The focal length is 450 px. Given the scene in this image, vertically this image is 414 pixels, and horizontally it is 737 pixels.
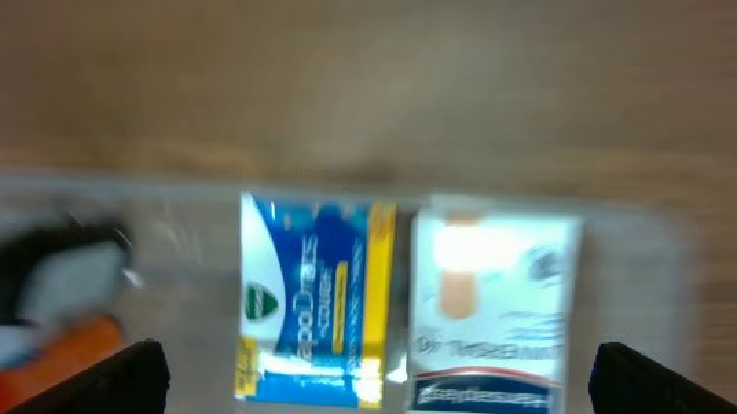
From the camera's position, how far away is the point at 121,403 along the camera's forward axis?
0.08 m

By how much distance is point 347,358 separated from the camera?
229mm

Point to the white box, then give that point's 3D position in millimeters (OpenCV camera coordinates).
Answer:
[494, 310], at (61, 50, 216)

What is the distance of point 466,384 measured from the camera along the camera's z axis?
221mm

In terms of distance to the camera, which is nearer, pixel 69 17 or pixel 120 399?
pixel 120 399

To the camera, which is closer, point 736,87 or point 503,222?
point 503,222

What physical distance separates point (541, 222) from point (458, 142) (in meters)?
0.07

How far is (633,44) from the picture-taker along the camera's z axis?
0.24 m

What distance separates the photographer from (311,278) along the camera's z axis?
0.740 feet

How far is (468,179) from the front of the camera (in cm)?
25.2

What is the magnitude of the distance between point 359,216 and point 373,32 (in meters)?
0.10

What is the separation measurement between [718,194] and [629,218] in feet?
0.17

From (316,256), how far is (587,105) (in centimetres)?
17.0

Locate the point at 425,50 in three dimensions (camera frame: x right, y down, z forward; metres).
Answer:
(0.032, -0.087, 0.245)

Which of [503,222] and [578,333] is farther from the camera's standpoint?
[578,333]

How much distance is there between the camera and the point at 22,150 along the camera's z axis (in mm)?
261

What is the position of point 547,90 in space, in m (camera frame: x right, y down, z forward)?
(0.099, -0.065, 0.245)

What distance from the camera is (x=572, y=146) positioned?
24.7cm
